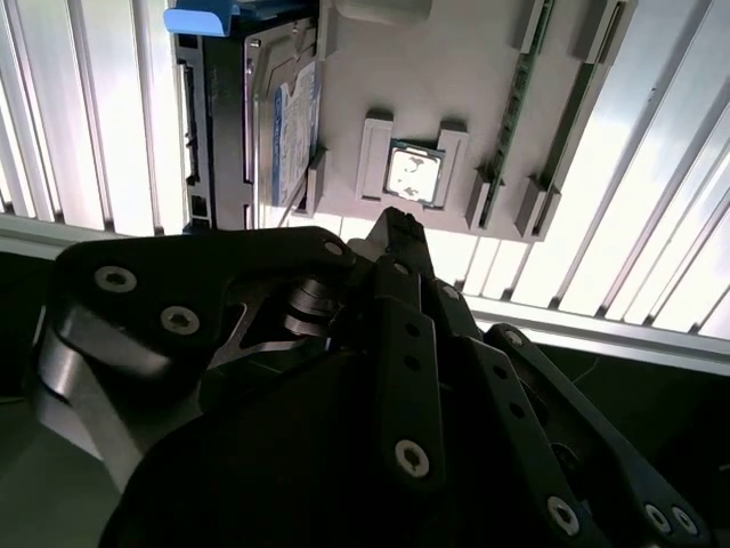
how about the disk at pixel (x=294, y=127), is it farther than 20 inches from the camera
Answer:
no
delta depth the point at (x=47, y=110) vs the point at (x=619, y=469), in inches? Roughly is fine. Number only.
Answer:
9
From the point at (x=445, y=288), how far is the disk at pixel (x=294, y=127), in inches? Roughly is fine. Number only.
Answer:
5
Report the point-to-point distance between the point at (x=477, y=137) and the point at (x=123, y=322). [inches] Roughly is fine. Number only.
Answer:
10
